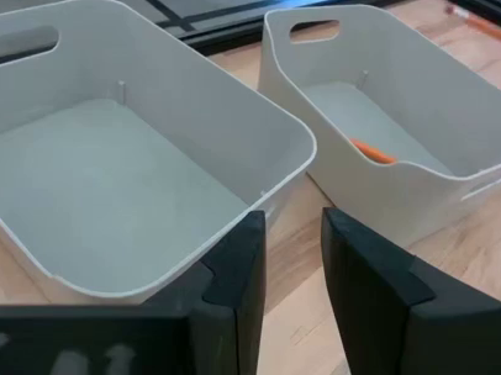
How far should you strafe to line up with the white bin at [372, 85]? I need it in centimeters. Right: 10.4 centimetres
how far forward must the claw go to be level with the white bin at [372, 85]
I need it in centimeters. 29.9 centimetres
